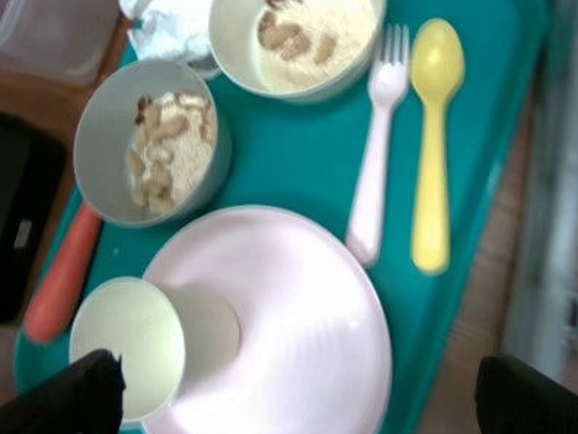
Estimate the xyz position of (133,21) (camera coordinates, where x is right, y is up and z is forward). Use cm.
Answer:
(-13.7, 17.2, 41.2)

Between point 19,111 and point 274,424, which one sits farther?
point 19,111

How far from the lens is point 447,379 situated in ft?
0.926

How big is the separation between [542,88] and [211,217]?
22.0 cm

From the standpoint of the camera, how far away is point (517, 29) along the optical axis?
0.962ft

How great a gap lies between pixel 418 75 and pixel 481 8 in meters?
0.063

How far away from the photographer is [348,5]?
32.3cm

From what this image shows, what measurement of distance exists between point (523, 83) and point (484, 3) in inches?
2.73

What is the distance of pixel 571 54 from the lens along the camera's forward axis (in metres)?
0.204

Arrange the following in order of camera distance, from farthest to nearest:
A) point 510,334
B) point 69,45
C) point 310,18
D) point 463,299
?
point 69,45 > point 310,18 > point 463,299 > point 510,334

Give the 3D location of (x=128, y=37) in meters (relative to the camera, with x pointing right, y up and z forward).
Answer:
(-0.130, 0.146, 0.381)

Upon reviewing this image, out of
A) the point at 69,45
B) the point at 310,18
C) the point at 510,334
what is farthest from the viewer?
the point at 69,45

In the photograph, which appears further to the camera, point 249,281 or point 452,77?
point 249,281

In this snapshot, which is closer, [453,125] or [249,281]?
[453,125]

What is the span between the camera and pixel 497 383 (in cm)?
8.6

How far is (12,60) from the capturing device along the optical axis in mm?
357

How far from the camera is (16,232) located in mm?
388

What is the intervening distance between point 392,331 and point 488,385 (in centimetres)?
21.1

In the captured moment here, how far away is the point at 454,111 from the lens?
0.987 ft

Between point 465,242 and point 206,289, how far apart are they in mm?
178

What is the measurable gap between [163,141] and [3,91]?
0.216 metres

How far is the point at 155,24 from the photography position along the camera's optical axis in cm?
34.9

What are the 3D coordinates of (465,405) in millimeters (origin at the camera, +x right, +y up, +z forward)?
(104, -111, 277)
